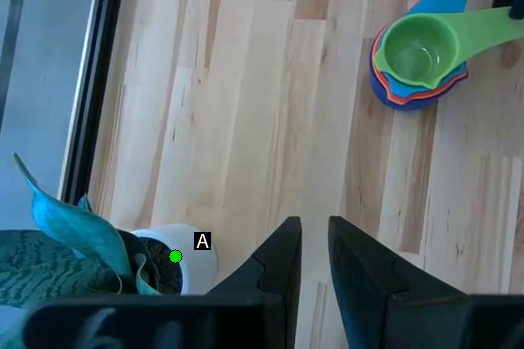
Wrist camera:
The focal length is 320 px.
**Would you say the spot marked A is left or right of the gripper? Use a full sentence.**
The spot marked A lies to the gripper's left.

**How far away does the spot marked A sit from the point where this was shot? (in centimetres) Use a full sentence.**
From the viewpoint of this photo, the spot marked A is 30.3 cm away.

